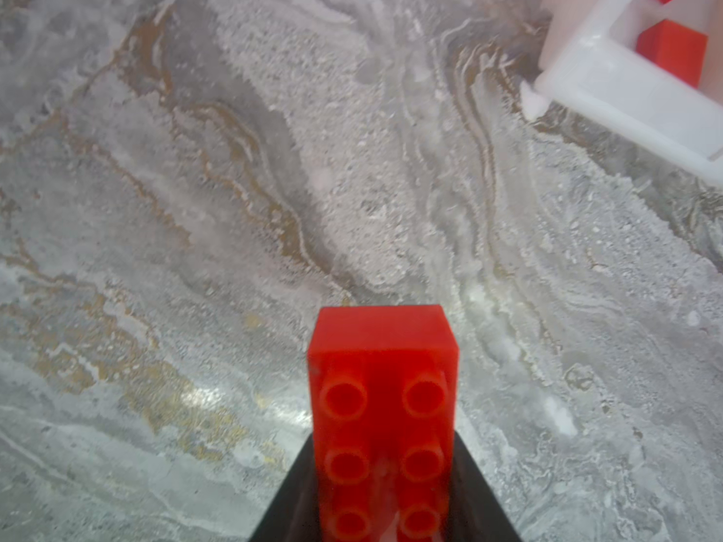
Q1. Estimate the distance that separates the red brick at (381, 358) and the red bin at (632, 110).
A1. 17.2 cm

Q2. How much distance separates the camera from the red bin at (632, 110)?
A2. 14.5 cm

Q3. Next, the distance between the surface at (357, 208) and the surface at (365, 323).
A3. 10.3 cm

